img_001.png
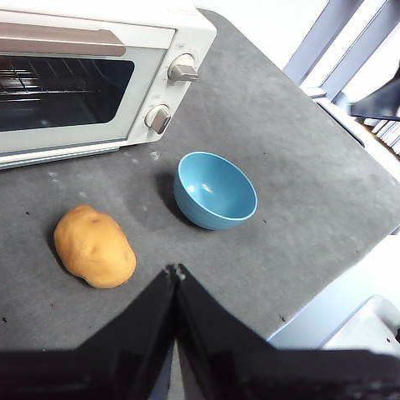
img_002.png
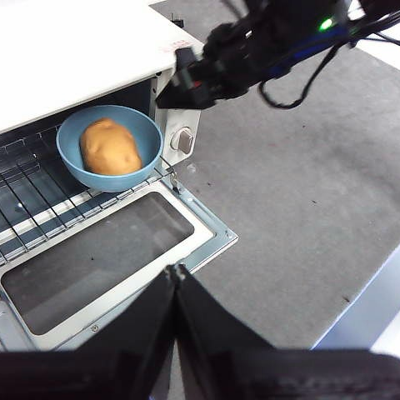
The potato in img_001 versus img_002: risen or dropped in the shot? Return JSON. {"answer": "dropped"}
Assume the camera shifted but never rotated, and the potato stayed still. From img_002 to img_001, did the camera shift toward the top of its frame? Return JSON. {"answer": "yes"}
